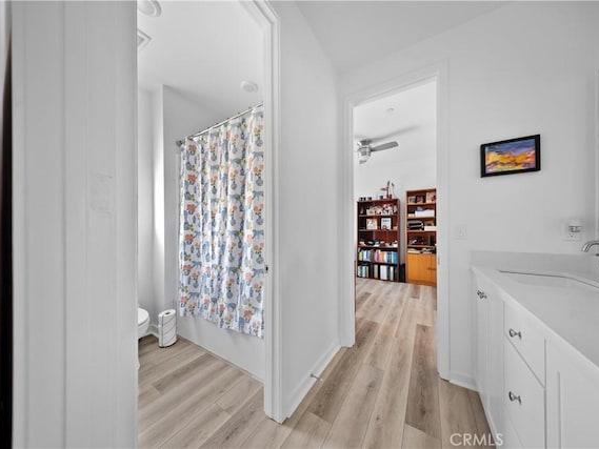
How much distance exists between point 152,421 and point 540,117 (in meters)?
2.92

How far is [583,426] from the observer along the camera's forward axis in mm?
533

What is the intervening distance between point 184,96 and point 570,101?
2.96 m

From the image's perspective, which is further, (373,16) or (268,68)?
(373,16)

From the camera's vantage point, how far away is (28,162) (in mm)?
381

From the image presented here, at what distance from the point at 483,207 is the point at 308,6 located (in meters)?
1.79

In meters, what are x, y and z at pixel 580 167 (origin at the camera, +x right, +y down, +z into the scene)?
(1.62, -0.33, 1.29)

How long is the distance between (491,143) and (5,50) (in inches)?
83.5

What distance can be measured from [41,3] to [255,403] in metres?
1.80

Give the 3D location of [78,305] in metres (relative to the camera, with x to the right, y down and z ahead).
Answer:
(-0.42, 0.15, 0.42)

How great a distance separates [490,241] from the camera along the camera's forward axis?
1.50 meters

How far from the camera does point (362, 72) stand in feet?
6.63

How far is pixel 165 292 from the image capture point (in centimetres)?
213

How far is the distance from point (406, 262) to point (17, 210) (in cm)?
493

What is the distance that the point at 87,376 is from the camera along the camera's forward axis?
43cm

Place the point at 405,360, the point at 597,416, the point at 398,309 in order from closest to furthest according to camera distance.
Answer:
the point at 597,416, the point at 405,360, the point at 398,309

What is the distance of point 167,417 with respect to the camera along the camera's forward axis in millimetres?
1274

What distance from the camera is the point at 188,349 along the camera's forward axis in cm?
197

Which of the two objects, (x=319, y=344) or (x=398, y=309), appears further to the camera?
(x=398, y=309)

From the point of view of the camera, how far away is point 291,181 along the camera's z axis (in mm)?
1406

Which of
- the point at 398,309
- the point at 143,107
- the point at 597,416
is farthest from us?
the point at 398,309

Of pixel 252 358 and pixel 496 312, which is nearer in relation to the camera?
pixel 496 312

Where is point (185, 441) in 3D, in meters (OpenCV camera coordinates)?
(-0.58, 1.11, 1.14)
